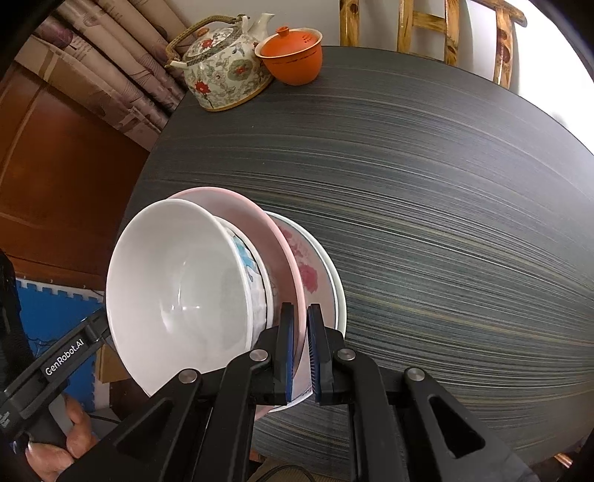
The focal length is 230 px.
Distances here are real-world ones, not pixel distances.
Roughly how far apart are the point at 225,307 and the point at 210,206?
0.216ft

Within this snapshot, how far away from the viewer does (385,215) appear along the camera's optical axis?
0.202m

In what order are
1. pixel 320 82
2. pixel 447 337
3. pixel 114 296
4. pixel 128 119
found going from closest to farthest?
1. pixel 114 296
2. pixel 447 337
3. pixel 320 82
4. pixel 128 119

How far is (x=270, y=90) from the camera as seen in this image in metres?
0.272

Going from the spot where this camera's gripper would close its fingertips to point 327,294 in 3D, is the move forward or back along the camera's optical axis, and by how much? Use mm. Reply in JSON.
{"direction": "forward", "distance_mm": 36}

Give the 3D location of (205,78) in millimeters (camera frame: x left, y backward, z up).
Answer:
(122, -224, 234)

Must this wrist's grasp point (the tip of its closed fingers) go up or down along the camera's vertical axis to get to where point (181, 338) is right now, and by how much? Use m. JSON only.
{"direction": "down", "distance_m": 0.026}

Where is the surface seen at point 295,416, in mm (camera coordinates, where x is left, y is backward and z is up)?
(0, -185, -163)

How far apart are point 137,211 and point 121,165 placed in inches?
23.93

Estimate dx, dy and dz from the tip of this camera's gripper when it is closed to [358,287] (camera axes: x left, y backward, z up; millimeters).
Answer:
(-54, -67, 5)

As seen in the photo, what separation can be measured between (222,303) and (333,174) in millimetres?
164

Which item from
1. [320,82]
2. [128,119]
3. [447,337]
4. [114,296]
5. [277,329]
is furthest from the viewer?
[128,119]

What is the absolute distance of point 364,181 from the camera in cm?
21.2

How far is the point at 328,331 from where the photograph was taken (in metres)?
0.094

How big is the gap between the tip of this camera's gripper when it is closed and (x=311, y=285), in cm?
5.1

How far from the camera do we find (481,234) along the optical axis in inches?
6.76

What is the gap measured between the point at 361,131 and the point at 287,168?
9.4 centimetres

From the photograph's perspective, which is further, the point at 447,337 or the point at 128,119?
the point at 128,119

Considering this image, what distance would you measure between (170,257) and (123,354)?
8.0 centimetres

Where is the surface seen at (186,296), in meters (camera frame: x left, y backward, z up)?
(0.078, -0.149, -0.032)

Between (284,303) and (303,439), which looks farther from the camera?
(303,439)

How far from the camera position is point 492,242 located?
16.7 centimetres

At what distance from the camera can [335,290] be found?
16.3cm

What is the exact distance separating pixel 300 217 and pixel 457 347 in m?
0.200

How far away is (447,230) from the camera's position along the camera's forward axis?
0.183 meters

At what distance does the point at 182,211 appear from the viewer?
121 millimetres

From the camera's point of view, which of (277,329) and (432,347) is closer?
(277,329)
